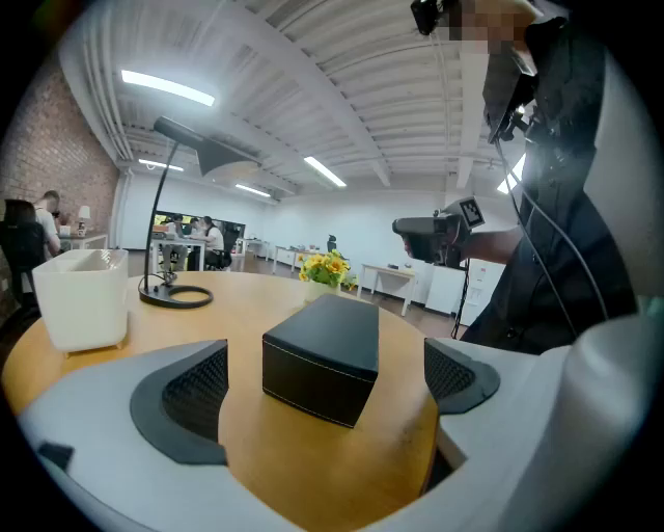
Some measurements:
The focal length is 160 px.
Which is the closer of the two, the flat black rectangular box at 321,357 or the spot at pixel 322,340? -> the flat black rectangular box at 321,357
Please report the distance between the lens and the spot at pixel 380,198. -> 357.7 centimetres
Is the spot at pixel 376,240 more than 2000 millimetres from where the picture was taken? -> yes
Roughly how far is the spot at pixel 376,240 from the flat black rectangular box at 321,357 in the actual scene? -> 366.6 centimetres
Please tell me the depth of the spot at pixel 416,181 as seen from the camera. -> 311.6 centimetres
